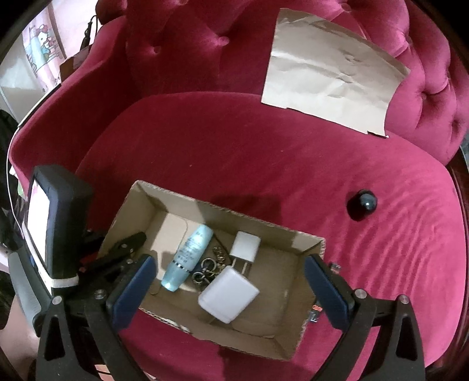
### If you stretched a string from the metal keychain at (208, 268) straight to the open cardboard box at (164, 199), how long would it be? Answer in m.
0.096 m

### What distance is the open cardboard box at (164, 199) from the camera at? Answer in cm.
20.3 cm

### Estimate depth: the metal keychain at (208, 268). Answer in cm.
20.0 cm

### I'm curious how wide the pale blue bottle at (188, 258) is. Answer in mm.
27 mm

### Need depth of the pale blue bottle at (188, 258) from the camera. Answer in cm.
19.1 cm

